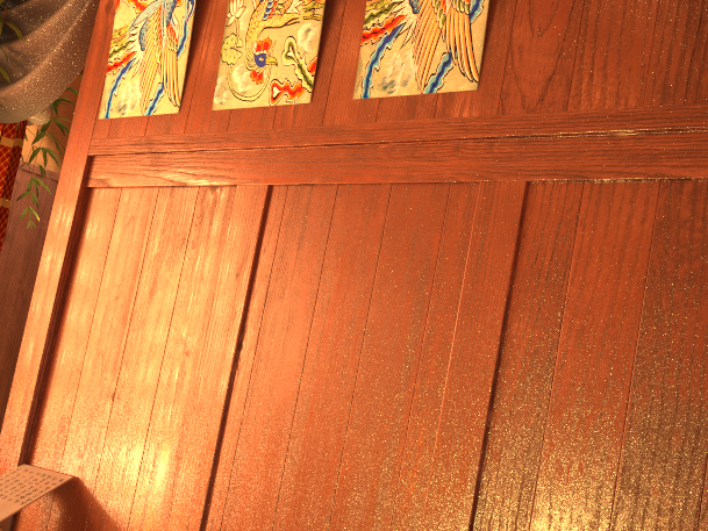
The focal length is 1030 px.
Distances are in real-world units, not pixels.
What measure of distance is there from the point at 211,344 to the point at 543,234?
3.33ft

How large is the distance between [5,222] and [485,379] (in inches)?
128

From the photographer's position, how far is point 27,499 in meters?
2.94

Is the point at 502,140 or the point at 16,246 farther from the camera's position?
the point at 16,246

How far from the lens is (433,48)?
8.02 feet

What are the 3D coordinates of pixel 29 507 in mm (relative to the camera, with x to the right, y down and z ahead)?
(-934, 706, 3122)

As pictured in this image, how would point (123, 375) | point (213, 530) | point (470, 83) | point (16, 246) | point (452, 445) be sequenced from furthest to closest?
1. point (16, 246)
2. point (123, 375)
3. point (213, 530)
4. point (470, 83)
5. point (452, 445)

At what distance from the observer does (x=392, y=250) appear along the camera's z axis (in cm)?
243

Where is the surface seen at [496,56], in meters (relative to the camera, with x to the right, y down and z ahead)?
(0.32, -0.47, 2.32)

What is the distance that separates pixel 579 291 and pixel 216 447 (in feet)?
3.53

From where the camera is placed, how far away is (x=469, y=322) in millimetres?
2215

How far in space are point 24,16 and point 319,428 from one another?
2221 mm

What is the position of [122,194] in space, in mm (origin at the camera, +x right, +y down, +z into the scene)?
(-678, -208, 3184)

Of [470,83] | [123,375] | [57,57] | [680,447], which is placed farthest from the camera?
[57,57]

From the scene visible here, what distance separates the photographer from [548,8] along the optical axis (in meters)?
2.26

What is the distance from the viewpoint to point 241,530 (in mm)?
2536

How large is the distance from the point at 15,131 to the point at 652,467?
3727 mm

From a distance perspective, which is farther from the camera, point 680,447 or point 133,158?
point 133,158

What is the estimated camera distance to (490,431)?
6.97ft

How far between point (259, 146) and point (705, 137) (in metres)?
1.25

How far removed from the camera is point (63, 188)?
132 inches

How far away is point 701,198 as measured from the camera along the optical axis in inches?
75.9

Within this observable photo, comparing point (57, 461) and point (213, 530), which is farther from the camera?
point (57, 461)
